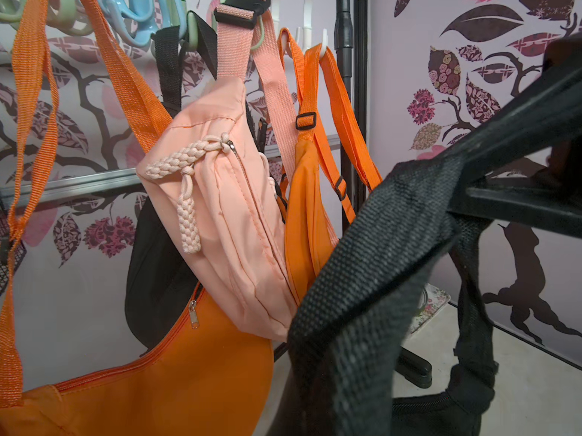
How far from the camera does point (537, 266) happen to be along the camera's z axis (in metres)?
0.560

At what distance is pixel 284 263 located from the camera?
0.939 ft

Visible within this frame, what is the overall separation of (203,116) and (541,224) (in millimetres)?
266

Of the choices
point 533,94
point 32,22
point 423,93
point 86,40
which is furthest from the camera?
point 423,93

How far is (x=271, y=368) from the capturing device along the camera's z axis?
362 millimetres

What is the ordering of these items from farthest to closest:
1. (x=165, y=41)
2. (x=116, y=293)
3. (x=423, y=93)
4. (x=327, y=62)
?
(x=423, y=93)
(x=116, y=293)
(x=327, y=62)
(x=165, y=41)

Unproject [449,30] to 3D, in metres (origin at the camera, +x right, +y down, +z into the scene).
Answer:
(0.391, -0.433, 0.576)

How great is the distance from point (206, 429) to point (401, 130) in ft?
2.608

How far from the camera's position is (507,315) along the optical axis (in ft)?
2.114

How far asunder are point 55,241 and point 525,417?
90.0 cm

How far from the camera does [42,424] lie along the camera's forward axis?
209 mm

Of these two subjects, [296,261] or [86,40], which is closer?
[296,261]

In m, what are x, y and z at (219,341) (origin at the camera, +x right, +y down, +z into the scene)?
(-0.093, 0.154, 0.347)

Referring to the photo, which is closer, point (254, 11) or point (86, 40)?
point (254, 11)

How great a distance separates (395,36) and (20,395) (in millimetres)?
929

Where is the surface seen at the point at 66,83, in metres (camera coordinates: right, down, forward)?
(-0.381, -0.216, 0.452)

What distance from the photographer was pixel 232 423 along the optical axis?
0.314 meters

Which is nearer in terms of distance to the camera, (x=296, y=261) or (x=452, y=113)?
(x=296, y=261)

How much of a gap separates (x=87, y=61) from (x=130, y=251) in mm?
346

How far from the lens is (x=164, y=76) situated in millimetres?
276

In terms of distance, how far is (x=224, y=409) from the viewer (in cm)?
31.9

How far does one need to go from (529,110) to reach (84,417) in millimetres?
359

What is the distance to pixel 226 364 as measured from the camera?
0.343m
